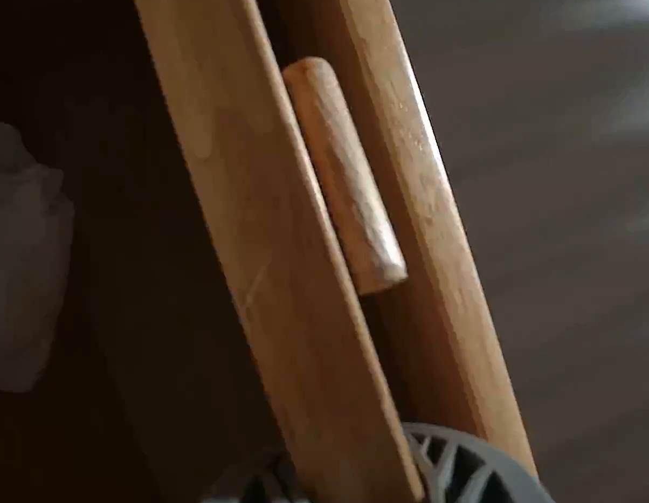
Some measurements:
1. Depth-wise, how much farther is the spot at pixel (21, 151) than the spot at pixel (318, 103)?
Approximately 17.2 centimeters
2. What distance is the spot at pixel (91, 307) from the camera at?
Approximately 39.0 centimeters
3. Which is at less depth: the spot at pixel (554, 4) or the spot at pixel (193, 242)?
The spot at pixel (193, 242)
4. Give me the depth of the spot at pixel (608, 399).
Approximately 100.4 centimeters
